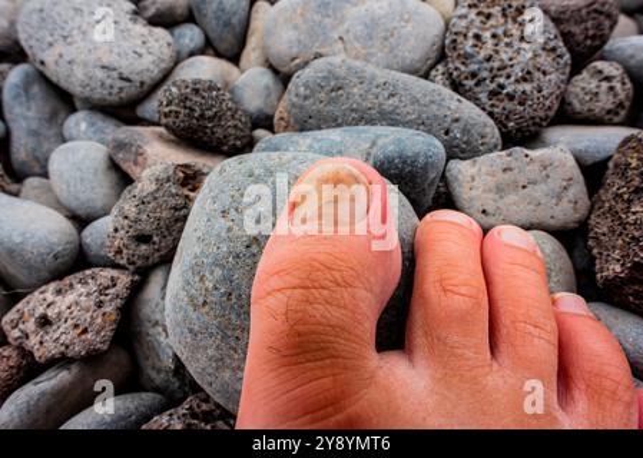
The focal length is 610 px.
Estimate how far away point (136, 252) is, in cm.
15.4
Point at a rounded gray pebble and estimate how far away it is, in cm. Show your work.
Pixel: (122, 412)
Edges: (60, 428), (168, 402)
Span in pixels = √((168 − 60)² + (428 − 402)²) = 111 px
Real span ≈ 2.7 cm
Distance from the camera = focal length × real span / span in pixels = 610 × 2.7 / 111 = 14.8 cm
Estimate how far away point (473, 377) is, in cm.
11.4
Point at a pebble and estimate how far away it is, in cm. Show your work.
Pixel: (235, 265)
Edges: (184, 362), (315, 156)
Span in pixels = √((315 − 184)² + (362 − 156)²) = 244 px
Real span ≈ 5.2 cm
Distance from the camera = focal length × real span / span in pixels = 610 × 5.2 / 244 = 13.0 cm
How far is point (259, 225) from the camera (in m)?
0.126
